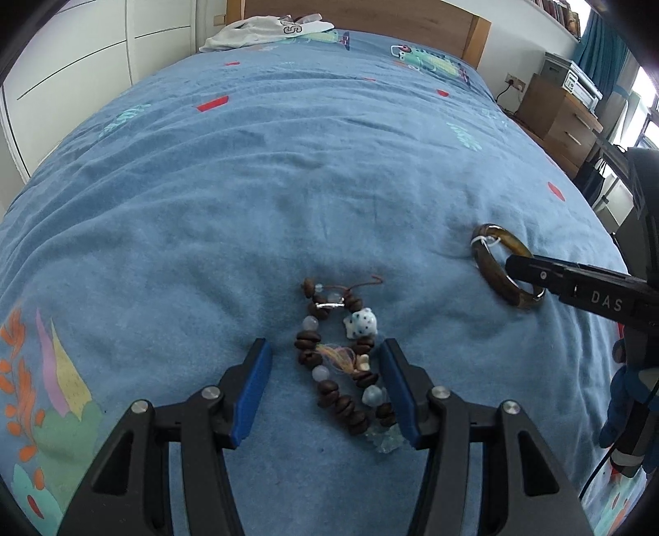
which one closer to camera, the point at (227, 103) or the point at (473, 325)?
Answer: The point at (473, 325)
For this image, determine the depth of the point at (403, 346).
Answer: 117 mm
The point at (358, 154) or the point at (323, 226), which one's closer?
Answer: The point at (323, 226)
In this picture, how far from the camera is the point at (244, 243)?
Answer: 134 mm
